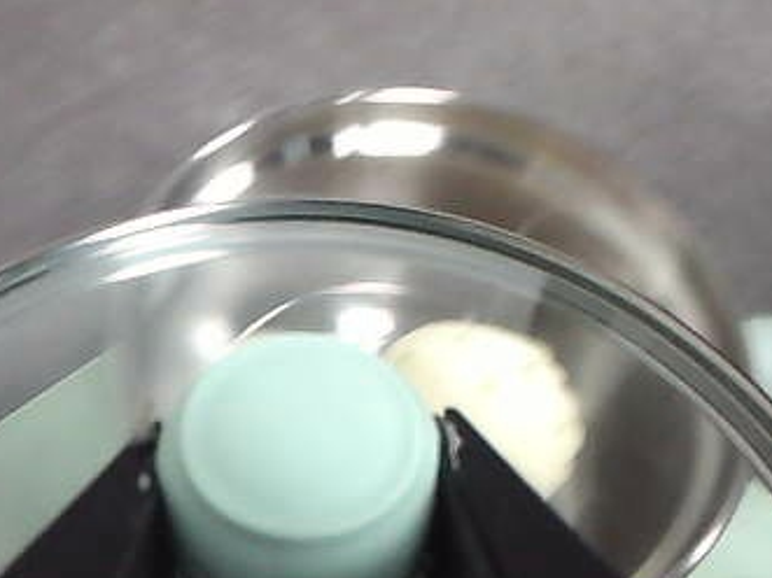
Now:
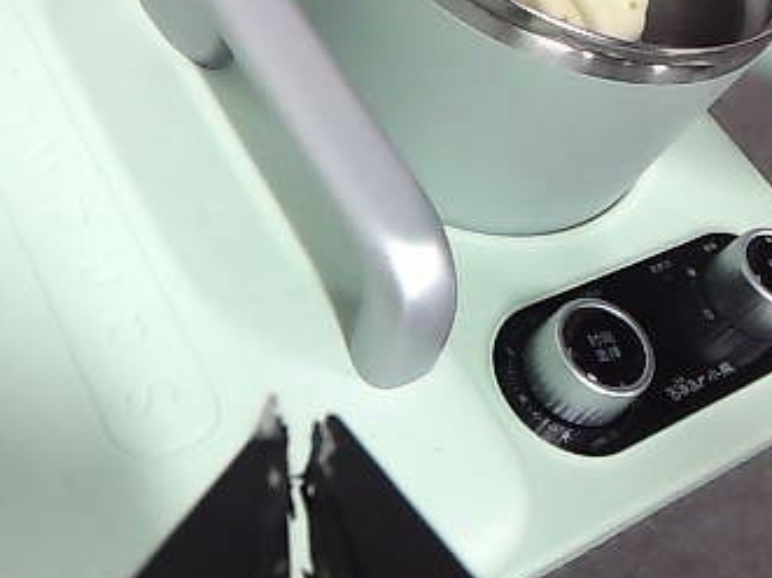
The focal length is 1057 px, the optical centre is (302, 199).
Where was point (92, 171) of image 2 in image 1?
out of view
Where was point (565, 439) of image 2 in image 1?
out of view
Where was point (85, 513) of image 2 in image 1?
out of view
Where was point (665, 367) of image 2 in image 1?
out of view
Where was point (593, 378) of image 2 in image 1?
out of view
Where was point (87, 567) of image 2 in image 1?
out of view
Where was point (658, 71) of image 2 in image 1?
out of view
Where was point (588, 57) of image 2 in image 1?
out of view
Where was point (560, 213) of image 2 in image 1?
out of view
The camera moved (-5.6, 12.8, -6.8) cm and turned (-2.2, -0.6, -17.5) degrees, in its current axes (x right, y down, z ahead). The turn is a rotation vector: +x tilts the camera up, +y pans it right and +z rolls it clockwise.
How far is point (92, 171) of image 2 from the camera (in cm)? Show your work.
In image 1: out of view, so can't triangulate
Estimated depth ~ 27.9 cm
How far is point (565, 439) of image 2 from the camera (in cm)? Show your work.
In image 1: out of view, so can't triangulate
Estimated depth ~ 31.0 cm
